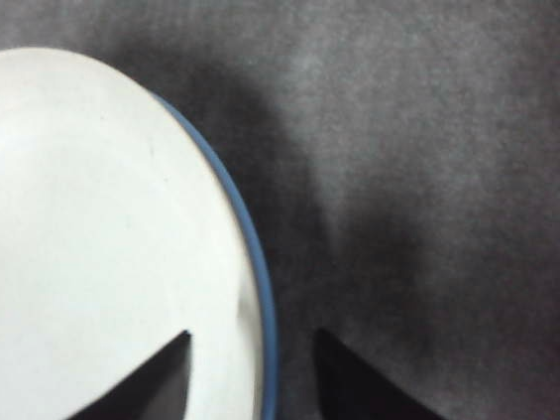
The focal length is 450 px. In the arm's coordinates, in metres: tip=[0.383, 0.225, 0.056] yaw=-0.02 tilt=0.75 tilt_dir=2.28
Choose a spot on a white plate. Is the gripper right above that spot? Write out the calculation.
White plate: at (63, 248)
Going straight down, the gripper lands at: (254, 344)
Offset right in the picture ≈ -0.089 m
Offset up in the picture ≈ 0.032 m
Picture right, in the arm's axes = (cos(yaw), sin(yaw)) = (cos(-0.02), sin(-0.02)) = (1.000, -0.020)
Picture up, in the arm's axes = (-sin(yaw), cos(yaw)) = (0.020, 1.000)
Move = offset right · picture right + offset up · picture up = -0.089 · (1.000, -0.020) + 0.032 · (0.020, 1.000) = (-0.088, 0.034) m
Goal = tip + move = (0.383, 0.225) + (-0.088, 0.034) = (0.295, 0.259) m
Distance to move = √((-0.088)² + 0.034²) = 0.094 m
Lined up (within 0.02 m)? 0.094 ≥ 0.02, so no
